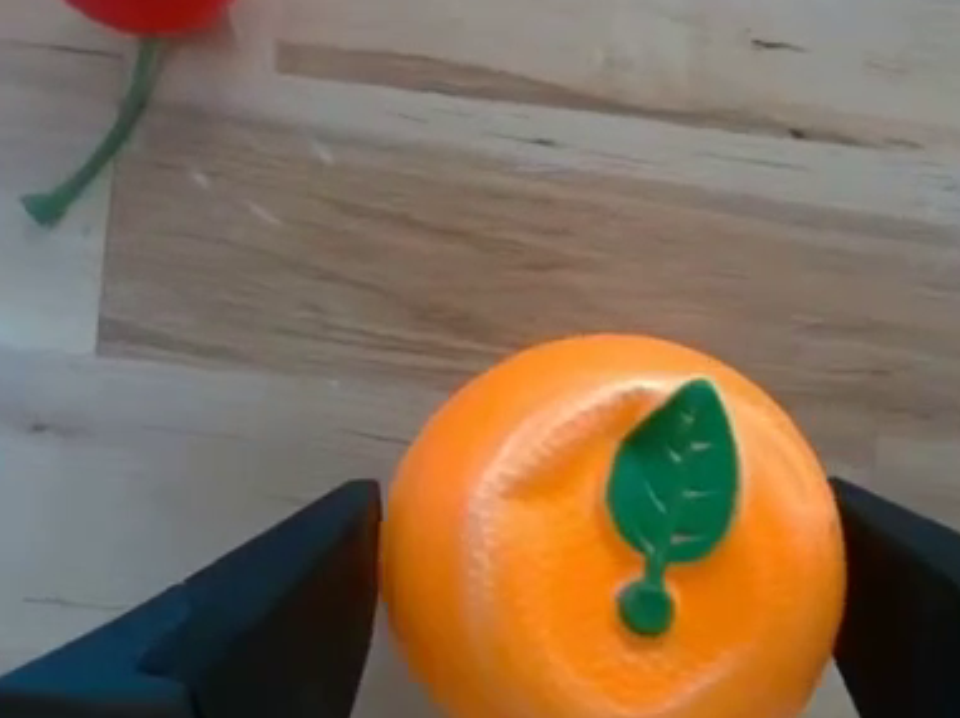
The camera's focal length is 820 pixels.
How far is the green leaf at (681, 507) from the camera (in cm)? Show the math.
Physical size ~ 1.3 cm
Opposite edges: (608, 507), (734, 507)
Apparent size = 734 - 608 = 126 px
Depth = focal length * physical size / apparent size = 820 * 1.3 / 126 = 8.5 cm
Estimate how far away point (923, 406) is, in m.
0.124
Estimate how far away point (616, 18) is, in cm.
12.2
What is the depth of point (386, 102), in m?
0.121
